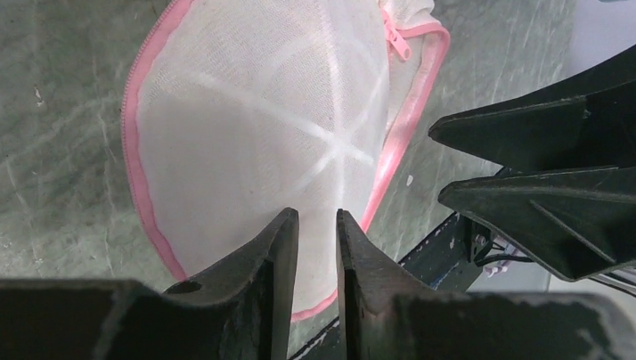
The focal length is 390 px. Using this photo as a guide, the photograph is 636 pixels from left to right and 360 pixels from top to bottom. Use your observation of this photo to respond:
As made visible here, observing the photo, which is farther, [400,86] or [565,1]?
[565,1]

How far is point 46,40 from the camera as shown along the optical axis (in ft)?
0.45

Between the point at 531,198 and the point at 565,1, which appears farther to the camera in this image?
the point at 565,1

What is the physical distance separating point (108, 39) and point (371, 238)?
0.22 metres

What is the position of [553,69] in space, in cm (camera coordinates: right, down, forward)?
(33.3, -15.5, 52.3)

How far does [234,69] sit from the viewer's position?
0.13 m

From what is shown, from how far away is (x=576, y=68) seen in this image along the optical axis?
60.5 centimetres

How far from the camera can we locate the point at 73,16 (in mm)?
139

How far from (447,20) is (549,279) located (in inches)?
29.69

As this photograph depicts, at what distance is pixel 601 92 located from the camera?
6.40 inches

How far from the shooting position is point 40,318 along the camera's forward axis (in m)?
0.03

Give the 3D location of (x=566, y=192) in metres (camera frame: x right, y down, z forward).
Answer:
(0.099, 0.005, 0.148)

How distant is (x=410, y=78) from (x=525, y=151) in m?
0.08

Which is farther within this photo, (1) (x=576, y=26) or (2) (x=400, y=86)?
(1) (x=576, y=26)

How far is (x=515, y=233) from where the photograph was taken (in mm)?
177

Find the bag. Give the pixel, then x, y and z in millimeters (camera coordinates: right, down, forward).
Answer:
(258, 115), at (-21, -23, 140)

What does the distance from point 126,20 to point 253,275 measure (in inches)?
4.86

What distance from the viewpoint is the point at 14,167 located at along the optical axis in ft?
0.46
